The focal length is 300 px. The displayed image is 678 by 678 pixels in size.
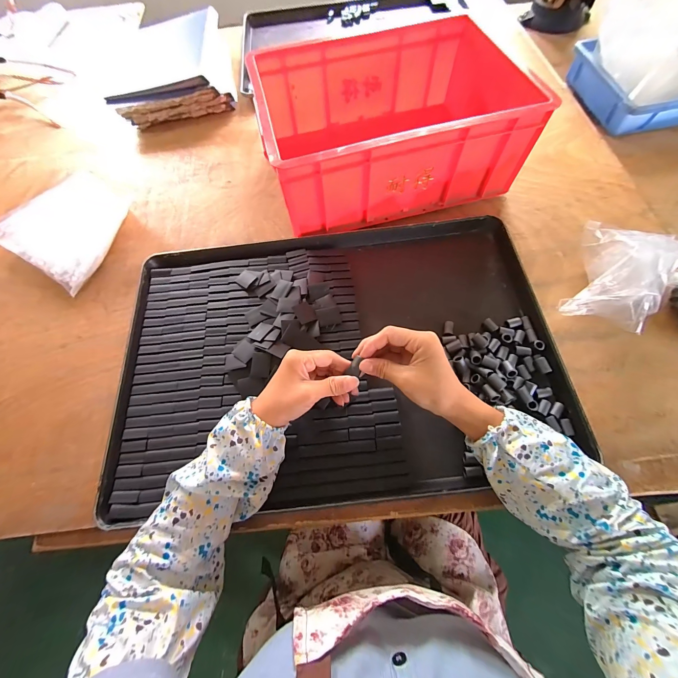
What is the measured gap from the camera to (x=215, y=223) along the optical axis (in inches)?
21.77

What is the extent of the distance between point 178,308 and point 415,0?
1066 millimetres

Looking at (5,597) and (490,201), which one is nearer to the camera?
(490,201)

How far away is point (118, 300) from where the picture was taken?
0.493 m

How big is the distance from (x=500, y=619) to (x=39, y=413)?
718 mm

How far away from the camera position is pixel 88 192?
1.913 feet

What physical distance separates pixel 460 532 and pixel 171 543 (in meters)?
0.429

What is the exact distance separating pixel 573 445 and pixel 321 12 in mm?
1165

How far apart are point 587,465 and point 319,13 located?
3.865 ft

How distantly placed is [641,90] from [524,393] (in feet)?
2.270

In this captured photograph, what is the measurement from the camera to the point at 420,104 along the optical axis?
616 mm

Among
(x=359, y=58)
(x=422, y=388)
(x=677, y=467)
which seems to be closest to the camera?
(x=422, y=388)

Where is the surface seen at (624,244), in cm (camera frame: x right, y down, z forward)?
(37.8, -12.5, 39.1)

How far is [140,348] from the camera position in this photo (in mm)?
435

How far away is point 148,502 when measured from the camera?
35.7 cm

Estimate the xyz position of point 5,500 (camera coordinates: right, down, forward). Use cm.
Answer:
(-42.0, 20.3, 37.2)

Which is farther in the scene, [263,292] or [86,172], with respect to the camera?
[86,172]

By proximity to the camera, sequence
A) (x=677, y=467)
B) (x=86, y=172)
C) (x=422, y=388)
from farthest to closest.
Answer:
(x=86, y=172)
(x=677, y=467)
(x=422, y=388)

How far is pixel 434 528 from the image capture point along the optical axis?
0.485 metres

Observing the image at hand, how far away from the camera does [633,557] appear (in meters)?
0.251

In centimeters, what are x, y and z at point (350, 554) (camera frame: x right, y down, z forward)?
(1.7, 33.6, 46.2)

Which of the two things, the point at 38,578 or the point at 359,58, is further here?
the point at 38,578

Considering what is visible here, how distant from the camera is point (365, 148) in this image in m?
0.390
